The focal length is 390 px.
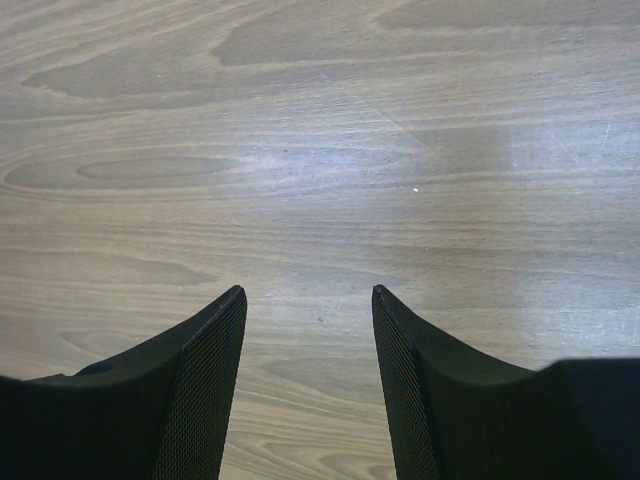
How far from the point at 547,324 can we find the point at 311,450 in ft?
0.592

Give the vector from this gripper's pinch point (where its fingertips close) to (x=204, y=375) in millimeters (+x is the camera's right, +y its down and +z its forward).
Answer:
(-24, 14, -50)

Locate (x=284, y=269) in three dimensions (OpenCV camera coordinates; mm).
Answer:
(-25, 18, 260)

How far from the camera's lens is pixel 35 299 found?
0.365 m

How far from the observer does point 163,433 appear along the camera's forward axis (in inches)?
2.92

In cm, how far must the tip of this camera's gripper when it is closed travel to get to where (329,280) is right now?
10.1

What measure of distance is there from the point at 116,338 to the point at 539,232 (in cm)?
32.9

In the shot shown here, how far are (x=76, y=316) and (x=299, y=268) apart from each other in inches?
9.05

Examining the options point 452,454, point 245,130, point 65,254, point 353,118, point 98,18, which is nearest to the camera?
point 452,454

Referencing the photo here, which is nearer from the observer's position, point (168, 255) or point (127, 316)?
point (168, 255)

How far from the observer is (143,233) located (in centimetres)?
30.0

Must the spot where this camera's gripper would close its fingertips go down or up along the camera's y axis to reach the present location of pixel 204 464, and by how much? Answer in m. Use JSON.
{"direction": "down", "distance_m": 0.036}

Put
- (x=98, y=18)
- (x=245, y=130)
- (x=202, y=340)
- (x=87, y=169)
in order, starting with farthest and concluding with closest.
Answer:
(x=87, y=169), (x=98, y=18), (x=245, y=130), (x=202, y=340)

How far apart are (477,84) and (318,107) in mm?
88

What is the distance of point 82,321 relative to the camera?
0.346m

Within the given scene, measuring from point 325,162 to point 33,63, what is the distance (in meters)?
0.263

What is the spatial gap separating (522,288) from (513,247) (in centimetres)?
2.3

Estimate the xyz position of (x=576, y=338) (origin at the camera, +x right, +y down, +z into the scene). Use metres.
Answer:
(0.133, 0.050, 0.203)

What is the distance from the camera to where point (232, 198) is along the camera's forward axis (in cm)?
26.5

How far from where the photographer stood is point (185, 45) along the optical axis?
0.844 feet

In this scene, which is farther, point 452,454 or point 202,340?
point 202,340

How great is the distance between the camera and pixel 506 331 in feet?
0.708

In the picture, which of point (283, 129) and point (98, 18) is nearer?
point (283, 129)

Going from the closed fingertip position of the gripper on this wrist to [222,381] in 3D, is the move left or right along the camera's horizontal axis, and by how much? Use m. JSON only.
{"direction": "left", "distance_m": 0.023}

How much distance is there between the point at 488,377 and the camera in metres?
0.064

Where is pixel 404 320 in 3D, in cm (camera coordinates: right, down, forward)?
(2.2, 2.1, 10.6)

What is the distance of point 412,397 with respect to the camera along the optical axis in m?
0.083
